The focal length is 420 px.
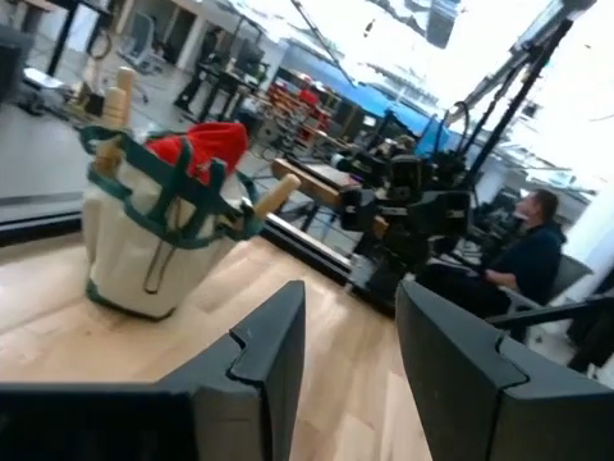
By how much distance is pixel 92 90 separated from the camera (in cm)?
446.6

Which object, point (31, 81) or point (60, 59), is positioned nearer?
point (31, 81)

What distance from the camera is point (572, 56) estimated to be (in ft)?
14.444

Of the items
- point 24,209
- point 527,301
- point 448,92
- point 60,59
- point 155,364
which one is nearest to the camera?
point 155,364

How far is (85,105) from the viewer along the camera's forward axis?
433.9cm

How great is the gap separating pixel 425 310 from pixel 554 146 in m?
5.709

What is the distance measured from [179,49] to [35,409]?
5870 millimetres

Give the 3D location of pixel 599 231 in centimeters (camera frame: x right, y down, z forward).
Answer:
(353.1, 0.7, 489.9)

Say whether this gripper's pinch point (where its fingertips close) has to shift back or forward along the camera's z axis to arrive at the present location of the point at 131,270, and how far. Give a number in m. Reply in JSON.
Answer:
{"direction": "forward", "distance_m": 0.259}

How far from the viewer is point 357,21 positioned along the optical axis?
4.893 m

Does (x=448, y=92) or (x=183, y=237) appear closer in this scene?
(x=183, y=237)

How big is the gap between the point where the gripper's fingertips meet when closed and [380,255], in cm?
67.9

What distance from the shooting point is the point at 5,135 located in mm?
2881

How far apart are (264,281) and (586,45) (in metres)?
5.279

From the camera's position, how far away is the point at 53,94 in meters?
3.896

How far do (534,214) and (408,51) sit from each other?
9.898ft

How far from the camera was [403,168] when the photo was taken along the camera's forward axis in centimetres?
61.2

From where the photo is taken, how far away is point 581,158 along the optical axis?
15.873ft

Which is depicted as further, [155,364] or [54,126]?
[54,126]

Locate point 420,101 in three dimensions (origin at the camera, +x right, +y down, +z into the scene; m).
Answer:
(1.351, -1.533, 4.921)

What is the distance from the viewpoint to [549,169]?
4.936 meters

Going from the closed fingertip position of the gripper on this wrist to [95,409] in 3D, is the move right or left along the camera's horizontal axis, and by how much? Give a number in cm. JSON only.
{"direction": "left", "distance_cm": 3.0}

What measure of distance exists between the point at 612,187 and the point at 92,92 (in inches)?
235.71

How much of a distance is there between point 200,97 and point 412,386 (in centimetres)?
562.0

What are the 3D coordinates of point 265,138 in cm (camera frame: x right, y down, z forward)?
(-51.2, -112.8, 513.3)

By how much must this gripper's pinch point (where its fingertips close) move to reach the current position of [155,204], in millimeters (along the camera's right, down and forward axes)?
(-142, -43, 248)

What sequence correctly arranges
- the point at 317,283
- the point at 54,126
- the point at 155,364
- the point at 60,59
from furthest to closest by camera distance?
the point at 60,59
the point at 54,126
the point at 317,283
the point at 155,364
